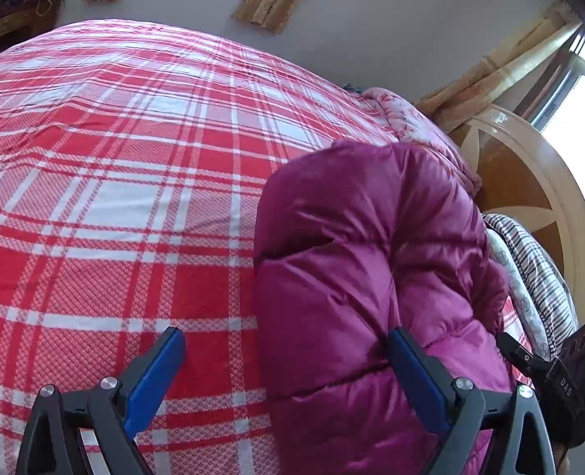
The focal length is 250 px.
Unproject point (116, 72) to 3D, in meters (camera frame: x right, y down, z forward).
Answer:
(-0.284, -0.283, 0.274)

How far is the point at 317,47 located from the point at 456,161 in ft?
4.66

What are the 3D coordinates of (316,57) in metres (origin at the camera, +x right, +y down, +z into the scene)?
(0.199, -1.446, 1.637)

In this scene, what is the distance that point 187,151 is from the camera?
21.1cm

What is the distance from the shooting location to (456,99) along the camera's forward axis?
1.09m

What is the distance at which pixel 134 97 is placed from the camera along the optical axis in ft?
0.81

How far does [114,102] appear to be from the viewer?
0.735 ft

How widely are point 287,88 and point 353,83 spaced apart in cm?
168.6

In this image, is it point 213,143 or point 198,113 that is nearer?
point 213,143

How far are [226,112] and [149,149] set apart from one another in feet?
0.52

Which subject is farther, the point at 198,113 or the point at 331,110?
the point at 331,110

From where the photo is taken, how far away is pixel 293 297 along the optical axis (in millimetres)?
109

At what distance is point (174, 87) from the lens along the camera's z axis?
12.17 inches

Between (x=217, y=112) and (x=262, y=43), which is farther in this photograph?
(x=262, y=43)

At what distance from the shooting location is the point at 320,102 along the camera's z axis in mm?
606

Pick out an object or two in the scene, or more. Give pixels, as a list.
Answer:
- red plaid bedspread (96, 188)

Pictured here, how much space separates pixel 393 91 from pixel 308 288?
2.19 meters

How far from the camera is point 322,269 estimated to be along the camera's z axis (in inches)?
4.41
